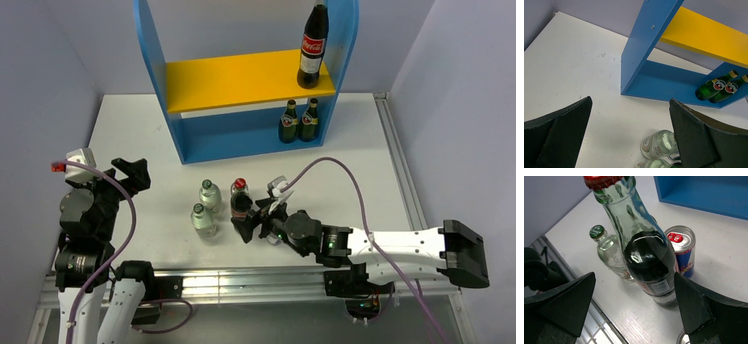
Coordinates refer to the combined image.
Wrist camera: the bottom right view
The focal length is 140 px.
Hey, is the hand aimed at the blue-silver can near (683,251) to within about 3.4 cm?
no
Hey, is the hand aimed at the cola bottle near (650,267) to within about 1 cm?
no
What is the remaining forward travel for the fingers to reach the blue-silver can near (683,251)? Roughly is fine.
6 cm.
